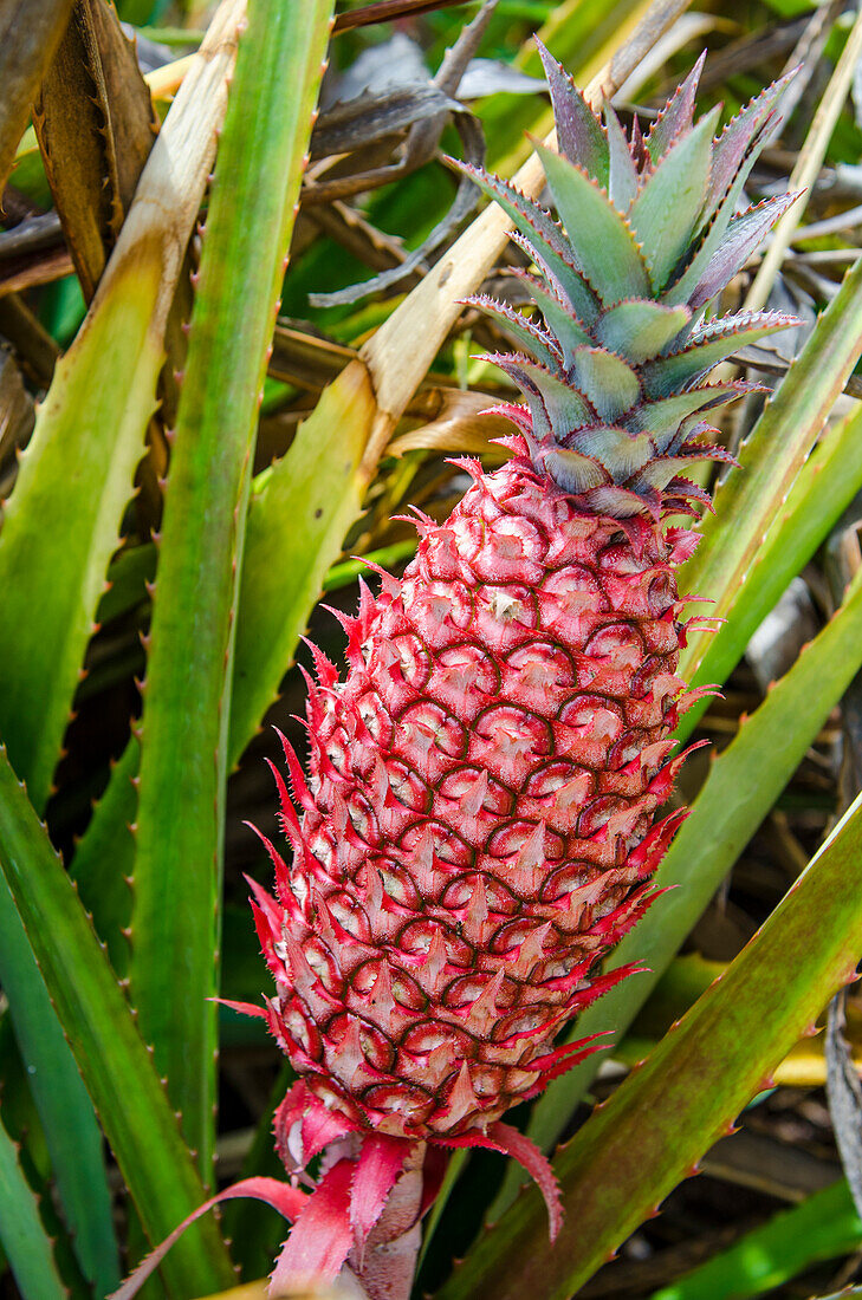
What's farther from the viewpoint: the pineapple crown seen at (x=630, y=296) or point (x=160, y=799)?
point (x=160, y=799)
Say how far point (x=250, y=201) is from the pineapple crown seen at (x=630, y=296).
~12.7 centimetres
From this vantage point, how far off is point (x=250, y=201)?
~34.9 centimetres
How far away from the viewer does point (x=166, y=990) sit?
~35.4 centimetres
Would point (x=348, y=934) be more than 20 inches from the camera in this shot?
no
